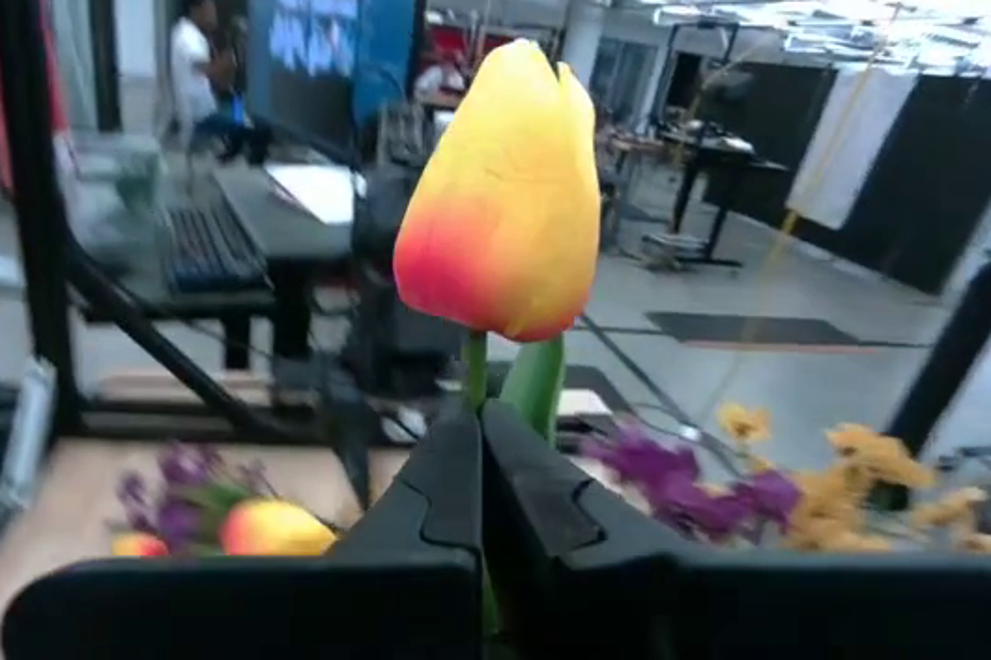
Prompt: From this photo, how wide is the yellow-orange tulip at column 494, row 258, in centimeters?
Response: 2.9 centimeters

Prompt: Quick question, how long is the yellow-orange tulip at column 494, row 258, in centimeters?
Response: 4.7 centimeters

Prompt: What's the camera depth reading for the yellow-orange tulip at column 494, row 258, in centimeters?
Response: 9.3 centimeters

